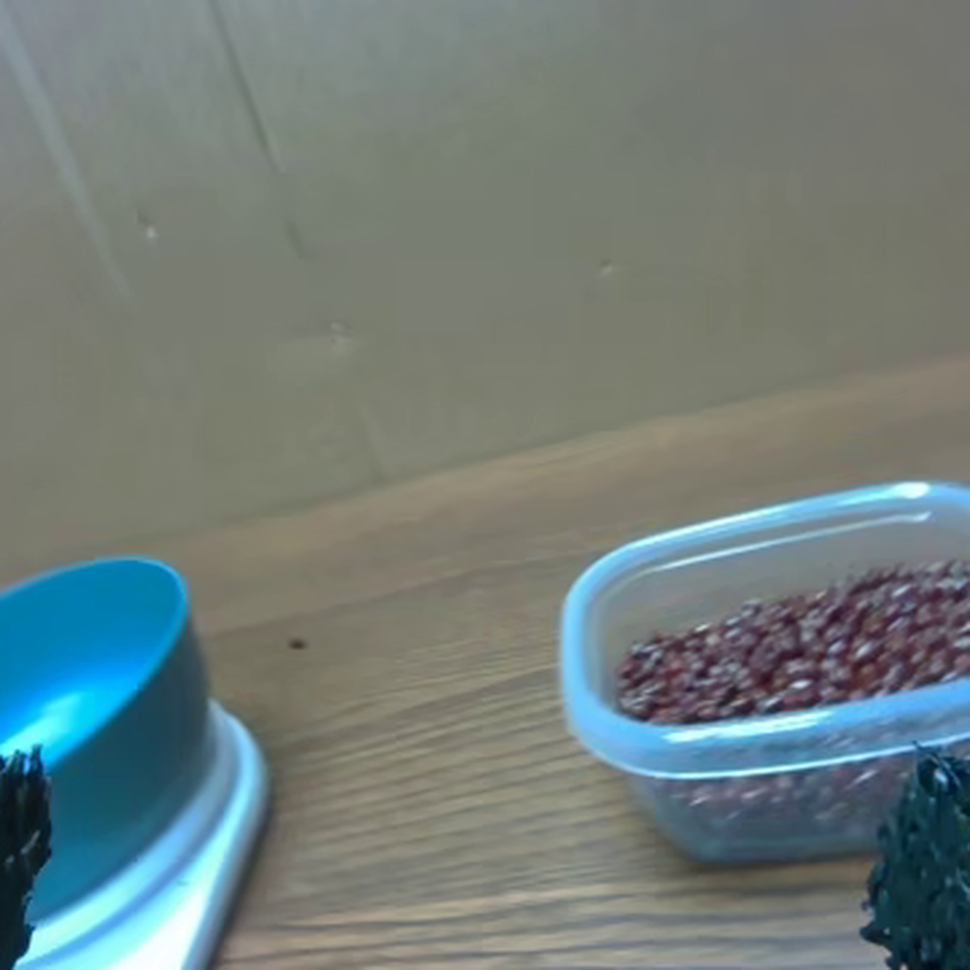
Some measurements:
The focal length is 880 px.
> how far ahead along the gripper direction is the bowl seen at column 771, row 785
No need to be exact.
The bowl seen at column 771, row 785 is 0.12 meters ahead.
> do i go right to grab the bowl seen at column 771, row 785?
Yes
